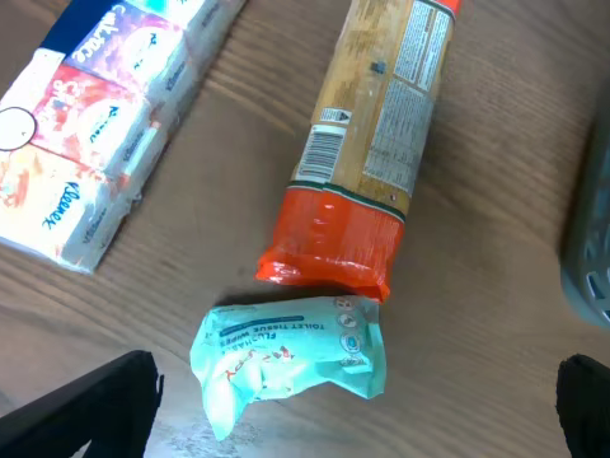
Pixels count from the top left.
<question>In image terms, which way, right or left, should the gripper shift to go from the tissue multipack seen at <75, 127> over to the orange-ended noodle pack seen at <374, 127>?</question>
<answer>right</answer>
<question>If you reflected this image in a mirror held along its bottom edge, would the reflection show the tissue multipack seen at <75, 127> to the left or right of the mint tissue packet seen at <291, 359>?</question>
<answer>left</answer>
